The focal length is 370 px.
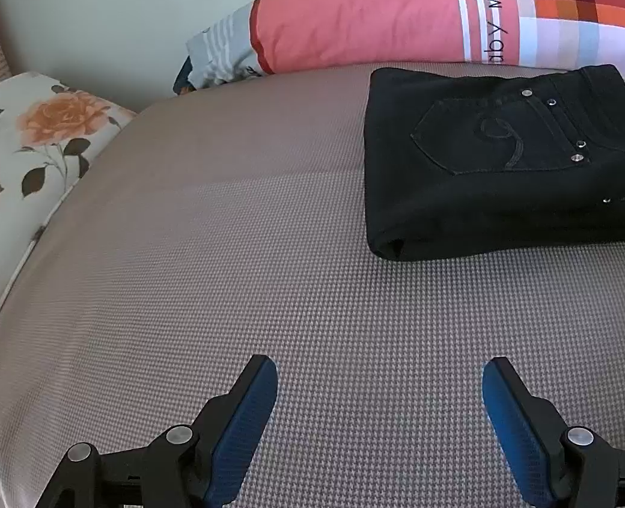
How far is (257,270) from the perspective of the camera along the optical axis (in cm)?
25.9

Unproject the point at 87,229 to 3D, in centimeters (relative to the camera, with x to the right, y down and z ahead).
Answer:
(-25.9, -2.8, 36.5)

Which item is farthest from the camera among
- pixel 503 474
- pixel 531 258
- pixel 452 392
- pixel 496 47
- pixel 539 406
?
pixel 496 47

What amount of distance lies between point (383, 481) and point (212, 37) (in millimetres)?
622

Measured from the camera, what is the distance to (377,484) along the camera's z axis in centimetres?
15.0

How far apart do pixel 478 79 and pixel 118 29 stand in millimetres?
676

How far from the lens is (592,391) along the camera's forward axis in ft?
0.471

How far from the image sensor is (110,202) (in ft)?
1.274

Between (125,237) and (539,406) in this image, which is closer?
(539,406)

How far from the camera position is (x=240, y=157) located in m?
0.368

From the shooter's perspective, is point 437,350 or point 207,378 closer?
point 437,350

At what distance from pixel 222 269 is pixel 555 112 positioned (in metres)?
0.300

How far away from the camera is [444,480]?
5.58 inches

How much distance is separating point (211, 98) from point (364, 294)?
429 millimetres

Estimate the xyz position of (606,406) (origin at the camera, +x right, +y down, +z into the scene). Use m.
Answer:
(0.149, 0.081, 0.135)

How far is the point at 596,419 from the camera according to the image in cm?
13.3

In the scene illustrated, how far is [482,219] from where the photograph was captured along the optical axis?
0.206m

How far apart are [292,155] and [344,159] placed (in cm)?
5.4

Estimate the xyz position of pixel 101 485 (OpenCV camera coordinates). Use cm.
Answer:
(-5.3, 5.3, 6.5)

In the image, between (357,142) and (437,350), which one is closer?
(437,350)

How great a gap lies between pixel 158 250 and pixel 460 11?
17.02 inches

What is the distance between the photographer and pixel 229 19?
0.499 meters

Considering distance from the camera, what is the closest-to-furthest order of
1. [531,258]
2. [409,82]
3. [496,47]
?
[531,258] < [409,82] < [496,47]
